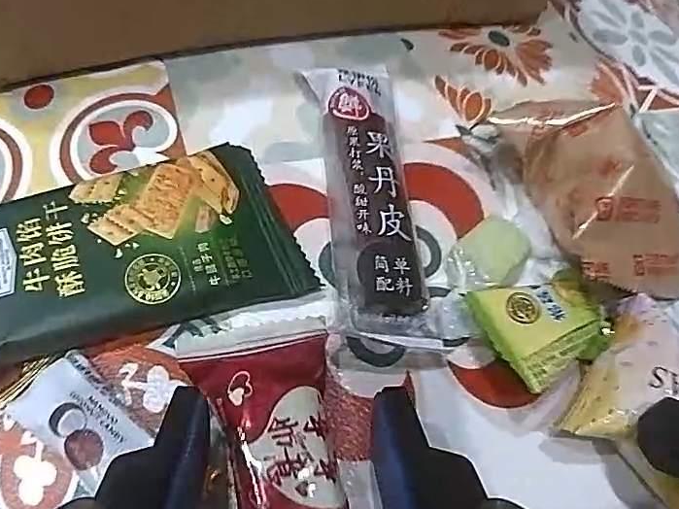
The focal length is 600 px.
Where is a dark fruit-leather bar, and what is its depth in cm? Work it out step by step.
Location: (380, 215)
Endpoints: (329, 212), (408, 200)
Apparent size = sqrt((408 - 329)**2 + (212 - 200)**2) = 80 px
Real size ~ 2.1 cm
Depth = focal length * real size / apparent size = 600 * 2.1 / 80 = 15.8 cm
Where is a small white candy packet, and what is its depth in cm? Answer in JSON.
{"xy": [79, 428], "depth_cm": 12.3}
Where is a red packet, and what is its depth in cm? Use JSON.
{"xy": [288, 458], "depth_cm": 11.6}
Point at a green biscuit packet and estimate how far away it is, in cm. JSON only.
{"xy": [132, 254], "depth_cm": 14.7}
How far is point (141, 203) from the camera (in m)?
0.155
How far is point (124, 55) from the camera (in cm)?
19.4
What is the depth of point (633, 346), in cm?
13.3
